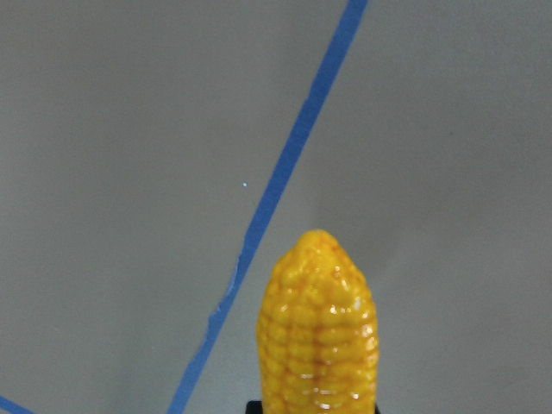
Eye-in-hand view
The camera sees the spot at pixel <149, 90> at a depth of 231mm.
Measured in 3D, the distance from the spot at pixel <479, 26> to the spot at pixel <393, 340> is 184mm.
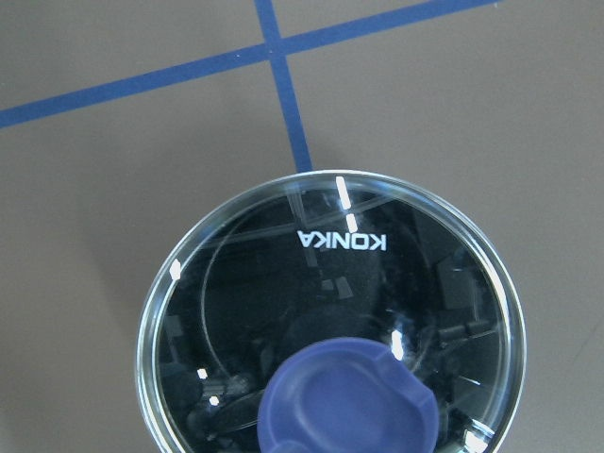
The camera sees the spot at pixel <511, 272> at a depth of 291mm.
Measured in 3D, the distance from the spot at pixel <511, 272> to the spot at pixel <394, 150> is 114mm.
